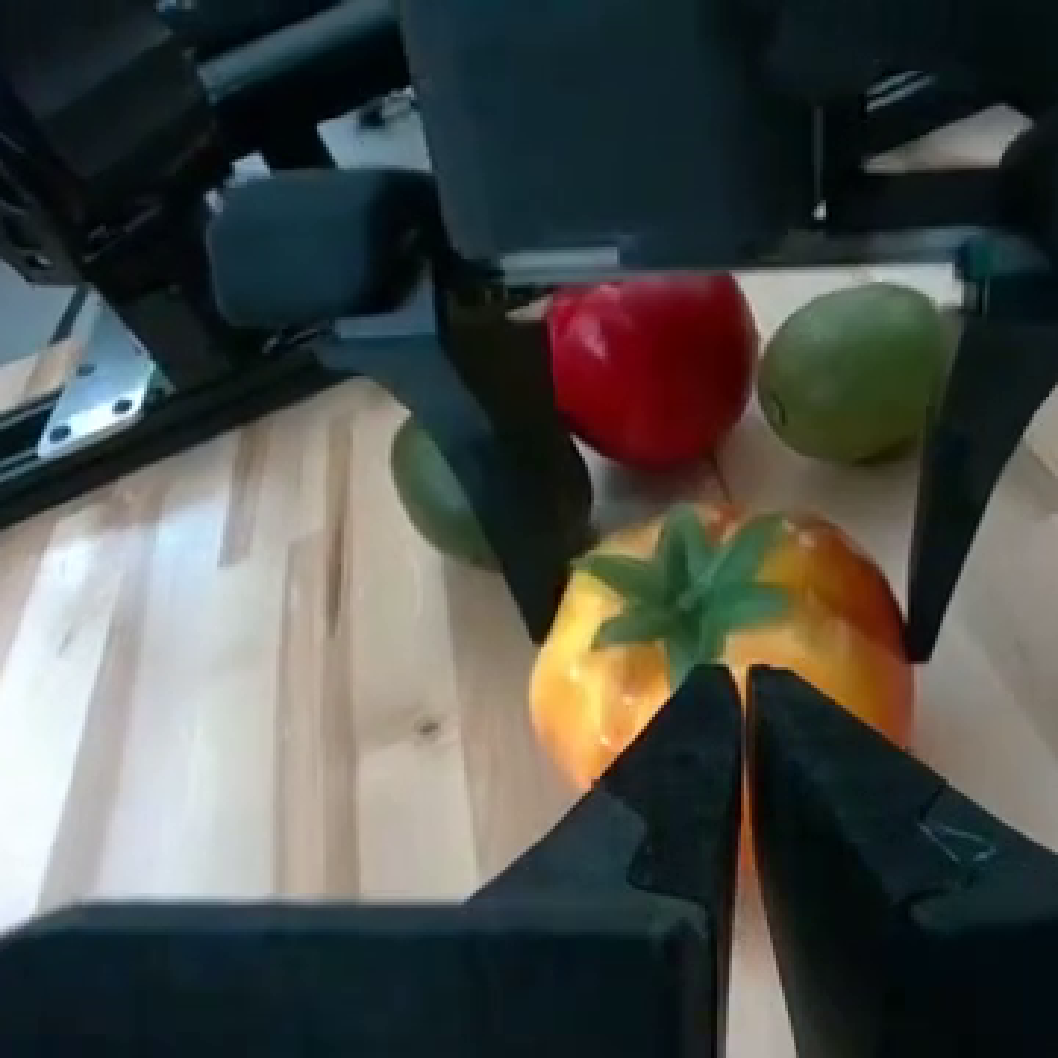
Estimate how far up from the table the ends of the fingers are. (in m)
0.11 meters.
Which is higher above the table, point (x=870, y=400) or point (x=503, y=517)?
Point (x=503, y=517).
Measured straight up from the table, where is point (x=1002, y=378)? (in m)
0.09 meters.
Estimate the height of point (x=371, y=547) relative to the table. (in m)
0.00 meters.
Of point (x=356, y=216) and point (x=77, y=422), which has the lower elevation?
Point (x=77, y=422).
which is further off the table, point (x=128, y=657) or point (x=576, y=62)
Point (x=576, y=62).
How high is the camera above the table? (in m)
0.20 meters.
